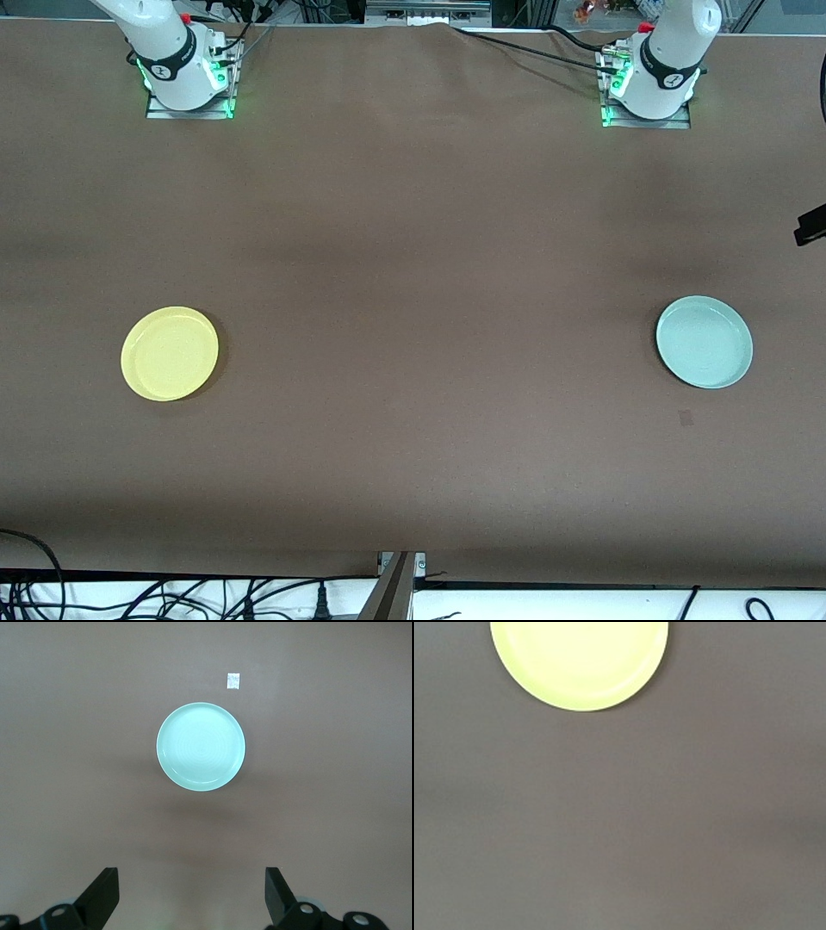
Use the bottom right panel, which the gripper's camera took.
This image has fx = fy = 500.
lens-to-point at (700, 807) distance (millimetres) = 598
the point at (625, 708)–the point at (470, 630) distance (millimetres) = 187
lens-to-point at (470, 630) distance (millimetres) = 562
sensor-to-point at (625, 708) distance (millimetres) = 571
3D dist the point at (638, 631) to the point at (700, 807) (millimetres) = 216
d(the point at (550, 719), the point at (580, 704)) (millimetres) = 42
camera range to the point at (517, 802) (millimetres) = 620
